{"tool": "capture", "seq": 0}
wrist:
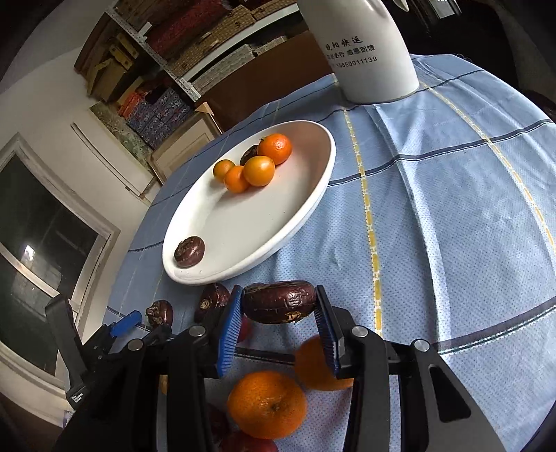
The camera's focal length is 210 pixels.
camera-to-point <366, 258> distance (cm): 14.7
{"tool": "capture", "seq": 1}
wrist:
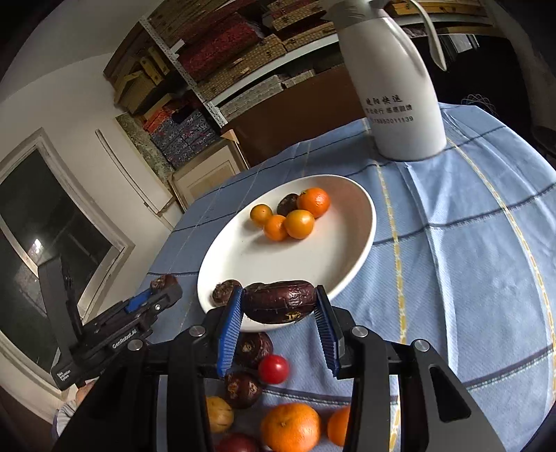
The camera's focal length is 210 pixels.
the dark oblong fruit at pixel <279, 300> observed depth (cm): 10.5
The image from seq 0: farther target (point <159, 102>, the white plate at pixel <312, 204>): point <159, 102>
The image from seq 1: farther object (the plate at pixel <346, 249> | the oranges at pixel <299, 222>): oranges
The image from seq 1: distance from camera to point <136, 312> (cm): 15.1
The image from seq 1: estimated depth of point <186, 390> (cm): 4.5
